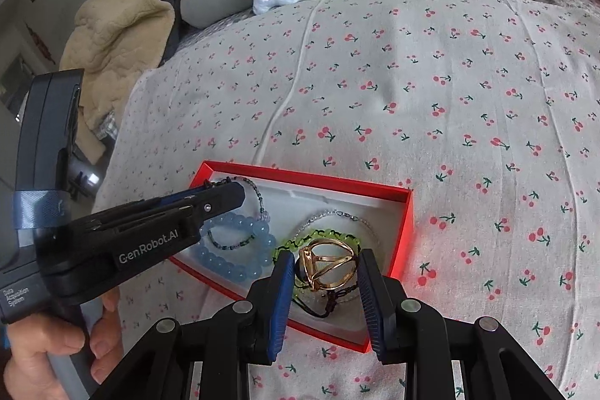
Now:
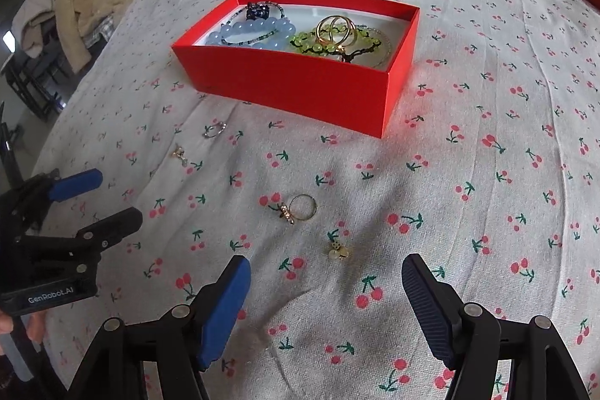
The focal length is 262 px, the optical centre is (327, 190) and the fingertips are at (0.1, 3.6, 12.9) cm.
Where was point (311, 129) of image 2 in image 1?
[311, 341]
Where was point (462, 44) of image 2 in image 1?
[473, 179]
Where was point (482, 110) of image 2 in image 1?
[491, 288]
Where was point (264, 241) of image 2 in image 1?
out of view
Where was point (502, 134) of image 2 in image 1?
[509, 315]
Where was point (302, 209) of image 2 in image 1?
out of view
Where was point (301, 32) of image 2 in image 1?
[282, 244]
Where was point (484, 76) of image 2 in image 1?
[499, 227]
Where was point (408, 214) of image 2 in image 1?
out of view
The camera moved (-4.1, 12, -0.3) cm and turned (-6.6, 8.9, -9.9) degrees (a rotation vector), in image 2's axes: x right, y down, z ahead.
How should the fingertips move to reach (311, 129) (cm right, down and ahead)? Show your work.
In image 1: (311, 341)
Lens distortion: too large to triangulate
Depth ≈ 16.9 cm
Right of the camera = (x − centre x) × depth ÷ focal length = (311 − 327) × 16.9 ÷ 262 = -1.0 cm
Down from the camera = (y − centre y) × depth ÷ focal length = (129 − 190) × 16.9 ÷ 262 = -3.9 cm
Offset = (right, down, depth) − fingertips = (-1.0, -3.9, 16.9) − (0.1, 3.6, 12.9) = (-1.1, -7.5, 4.0) cm
Is that point where the fingertips would close? no
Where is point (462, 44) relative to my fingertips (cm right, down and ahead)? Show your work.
In image 1: (473, 179)
Lens distortion: too large to triangulate
Depth ≈ 18.9 cm
Right of the camera ≈ 12.3 cm
Down from the camera ≈ -13.4 cm
Offset = (right, down, depth) − fingertips = (12.3, -13.4, 18.9) − (0.1, 3.6, 12.9) = (12.2, -17.0, 6.0) cm
Is that point where the fingertips would close? no
